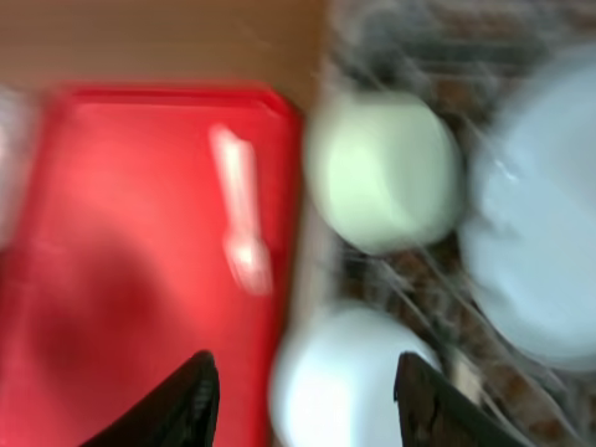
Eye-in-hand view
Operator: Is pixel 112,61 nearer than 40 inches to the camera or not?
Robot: yes
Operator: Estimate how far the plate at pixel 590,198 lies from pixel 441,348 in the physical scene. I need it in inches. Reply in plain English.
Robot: Roughly 6.5 inches in a straight line.
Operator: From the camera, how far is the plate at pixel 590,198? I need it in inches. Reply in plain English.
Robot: The plate at pixel 590,198 sits about 9.6 inches away.
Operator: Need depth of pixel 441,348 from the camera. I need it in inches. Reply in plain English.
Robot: About 13.3 inches from the camera.
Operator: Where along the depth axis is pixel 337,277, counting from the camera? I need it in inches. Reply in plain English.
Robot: 14.3 inches, roughly.
